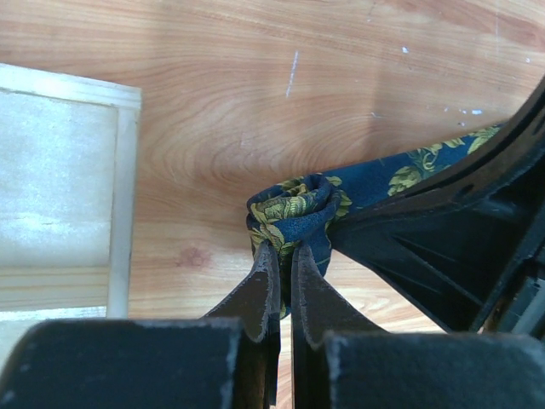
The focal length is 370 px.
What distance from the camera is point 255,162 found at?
0.189 m

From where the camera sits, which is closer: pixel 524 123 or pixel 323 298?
pixel 323 298

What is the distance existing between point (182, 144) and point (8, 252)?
8.5cm

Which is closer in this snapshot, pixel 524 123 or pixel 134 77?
pixel 524 123

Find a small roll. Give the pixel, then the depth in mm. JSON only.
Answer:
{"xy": [298, 204], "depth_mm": 147}

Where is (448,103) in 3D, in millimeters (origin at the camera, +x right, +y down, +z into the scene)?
(109, -63, 223)

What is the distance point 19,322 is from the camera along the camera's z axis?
0.543 feet

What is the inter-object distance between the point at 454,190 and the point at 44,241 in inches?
6.58

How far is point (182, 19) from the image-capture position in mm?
162

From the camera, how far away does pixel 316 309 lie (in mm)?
82

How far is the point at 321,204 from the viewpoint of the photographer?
0.515ft

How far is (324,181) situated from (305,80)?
55mm

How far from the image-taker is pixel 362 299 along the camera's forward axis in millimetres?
233

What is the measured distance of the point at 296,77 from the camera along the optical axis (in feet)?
0.611

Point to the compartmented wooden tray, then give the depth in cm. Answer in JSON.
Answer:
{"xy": [25, 196], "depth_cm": 15.5}

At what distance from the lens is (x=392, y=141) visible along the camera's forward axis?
21.5 cm

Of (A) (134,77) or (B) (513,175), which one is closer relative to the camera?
(B) (513,175)

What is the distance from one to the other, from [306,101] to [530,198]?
114 millimetres

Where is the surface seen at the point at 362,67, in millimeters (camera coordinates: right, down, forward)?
(49, -74, 198)
